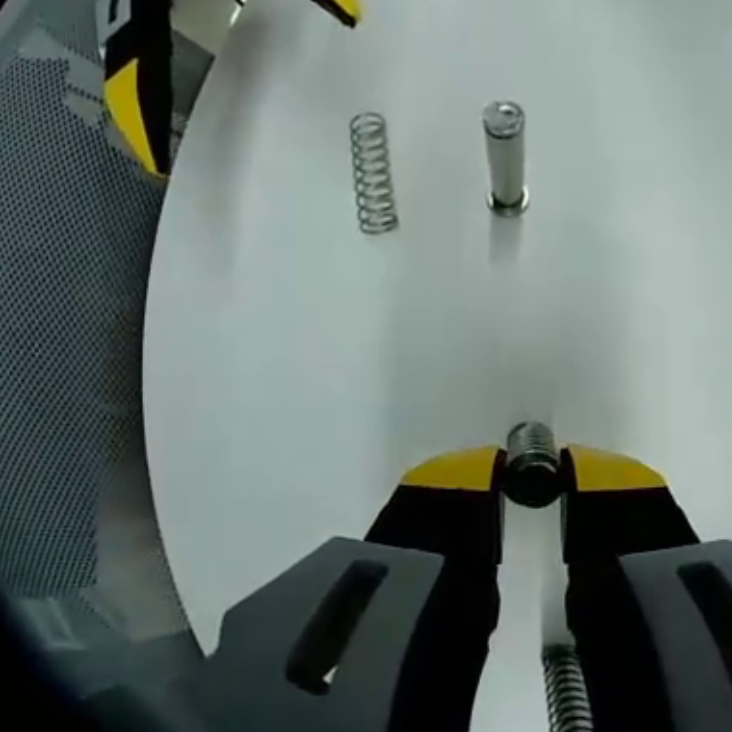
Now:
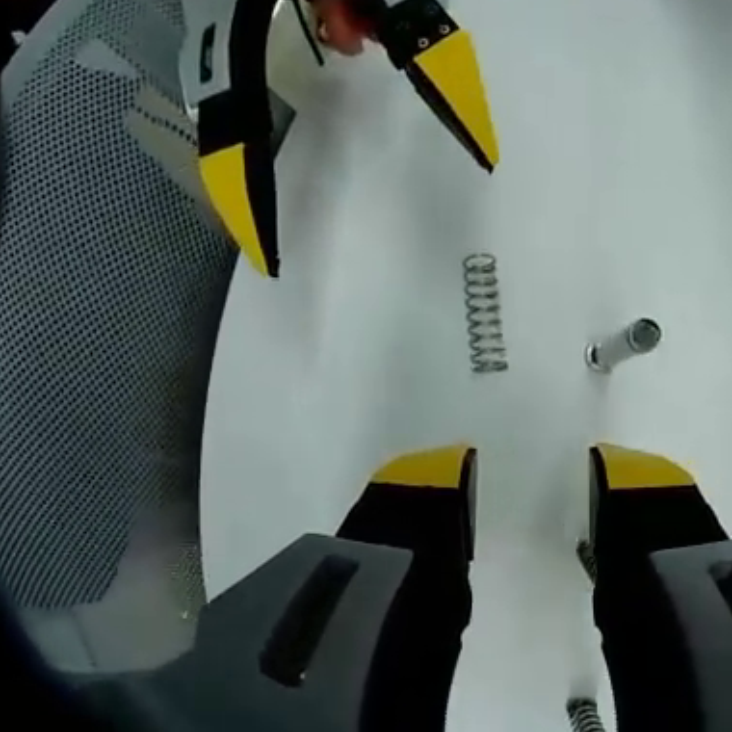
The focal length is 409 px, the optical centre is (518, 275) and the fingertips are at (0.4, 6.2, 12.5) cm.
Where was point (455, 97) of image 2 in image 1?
out of view
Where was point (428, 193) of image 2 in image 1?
[330, 87]
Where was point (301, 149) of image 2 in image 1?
[226, 90]
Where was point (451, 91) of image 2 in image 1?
out of view
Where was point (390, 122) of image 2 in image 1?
[303, 40]
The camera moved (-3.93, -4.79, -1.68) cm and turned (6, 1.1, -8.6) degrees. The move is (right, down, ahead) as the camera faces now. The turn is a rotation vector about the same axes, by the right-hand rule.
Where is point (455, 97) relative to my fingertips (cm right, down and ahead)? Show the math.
Match in image 1: out of view, so can't triangulate
Estimated depth ≈ 13.4 cm
Right of the camera ≈ -2.2 cm
Down from the camera ≈ -6.3 cm
Offset = (right, down, depth) − fingertips = (-2.2, -6.3, 13.4) − (0.4, 6.2, 12.5) = (-2.6, -12.5, 0.9) cm
Between the fingers? no
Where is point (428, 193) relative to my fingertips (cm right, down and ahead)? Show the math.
Match in image 1: (330, 87)
Lens distortion: too large to triangulate
Estimated depth ≈ 20.4 cm
Right of the camera ≈ -4.6 cm
Down from the camera ≈ -4.2 cm
Offset = (right, down, depth) − fingertips = (-4.6, -4.2, 20.4) − (0.4, 6.2, 12.5) = (-5.0, -10.4, 7.9) cm
Between the fingers? no
